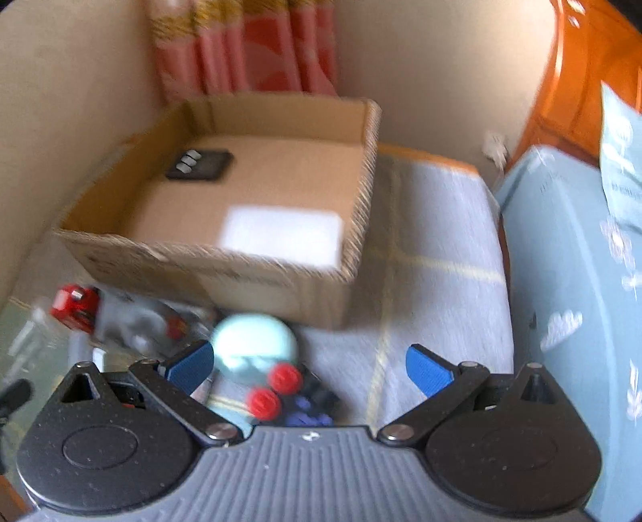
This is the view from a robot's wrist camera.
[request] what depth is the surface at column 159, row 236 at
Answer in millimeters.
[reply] The camera is 260 millimeters from the surface at column 159, row 236.
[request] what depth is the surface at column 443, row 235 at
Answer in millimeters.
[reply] The camera is 278 millimeters from the surface at column 443, row 235.
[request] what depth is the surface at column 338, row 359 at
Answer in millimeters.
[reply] The camera is 210 millimeters from the surface at column 338, row 359.
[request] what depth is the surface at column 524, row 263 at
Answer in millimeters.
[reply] The camera is 655 millimeters from the surface at column 524, row 263.
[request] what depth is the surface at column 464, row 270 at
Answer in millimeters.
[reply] The camera is 254 millimeters from the surface at column 464, row 270.
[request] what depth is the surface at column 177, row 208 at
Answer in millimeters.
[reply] The camera is 280 millimeters from the surface at column 177, row 208.
